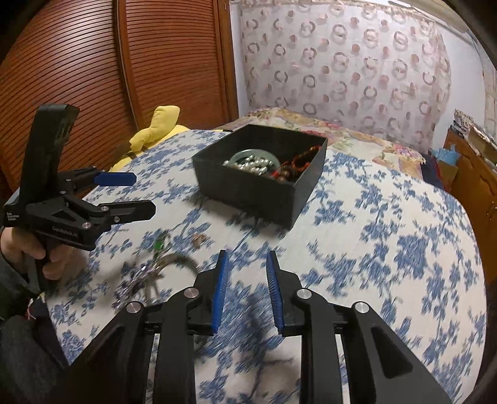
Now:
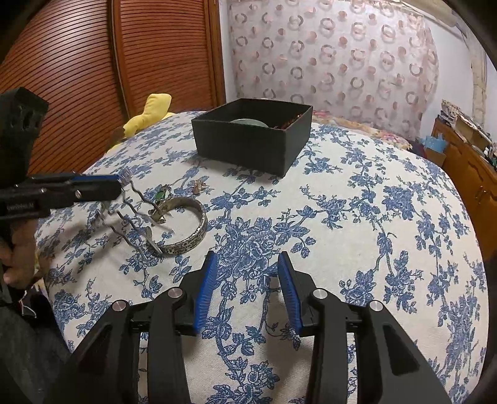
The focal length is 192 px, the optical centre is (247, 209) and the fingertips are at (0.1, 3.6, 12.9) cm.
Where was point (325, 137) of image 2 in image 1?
[339, 170]
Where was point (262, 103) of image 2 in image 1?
[271, 131]
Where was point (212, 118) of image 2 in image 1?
[216, 155]
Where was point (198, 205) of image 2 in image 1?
[197, 264]
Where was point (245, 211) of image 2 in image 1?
[247, 274]
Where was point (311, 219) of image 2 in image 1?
[316, 286]
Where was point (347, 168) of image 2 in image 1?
[361, 214]
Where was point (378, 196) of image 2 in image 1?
[391, 252]
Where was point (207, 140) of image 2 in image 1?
[210, 181]
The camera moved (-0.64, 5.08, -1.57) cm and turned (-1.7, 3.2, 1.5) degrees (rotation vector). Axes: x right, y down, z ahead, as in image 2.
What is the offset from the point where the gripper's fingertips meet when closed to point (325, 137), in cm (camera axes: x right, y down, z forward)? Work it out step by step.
In image 1: (339, 170)
Lens distortion: too large to triangulate
Estimated depth ≈ 29.2 cm
Right of the camera ≈ 13.3 cm
Down from the camera ≈ -12.4 cm
Offset = (right, down, depth) - fingertips = (13.3, -12.4, 29.2) - (0.1, 3.6, 12.9) = (13.2, -16.0, 16.3) cm
Between the fingers? no
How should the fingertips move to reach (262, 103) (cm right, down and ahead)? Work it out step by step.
In image 1: (271, 131)
Lens distortion: too large to triangulate
Estimated depth ≈ 28.2 cm
Right of the camera ≈ 2.4 cm
Down from the camera ≈ -17.6 cm
Offset = (right, down, depth) - fingertips = (2.4, -17.6, 28.2) - (0.1, 3.6, 12.9) = (2.3, -21.2, 15.3) cm
Between the fingers? no
